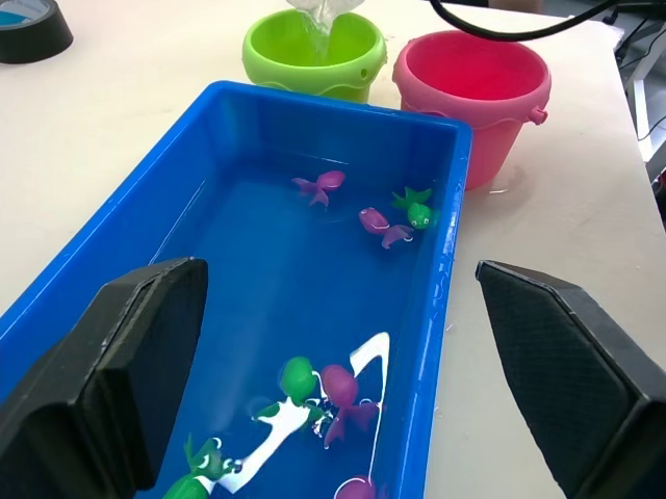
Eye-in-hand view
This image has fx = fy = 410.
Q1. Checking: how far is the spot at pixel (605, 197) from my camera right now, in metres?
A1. 0.336 metres

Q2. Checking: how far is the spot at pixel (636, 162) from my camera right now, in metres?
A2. 0.363 metres

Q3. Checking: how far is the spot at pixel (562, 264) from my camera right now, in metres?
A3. 0.292 metres

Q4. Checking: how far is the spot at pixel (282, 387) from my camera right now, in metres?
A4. 0.220 metres

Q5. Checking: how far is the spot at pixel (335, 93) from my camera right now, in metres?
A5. 0.296 metres

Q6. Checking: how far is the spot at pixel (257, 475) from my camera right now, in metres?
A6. 0.196 metres

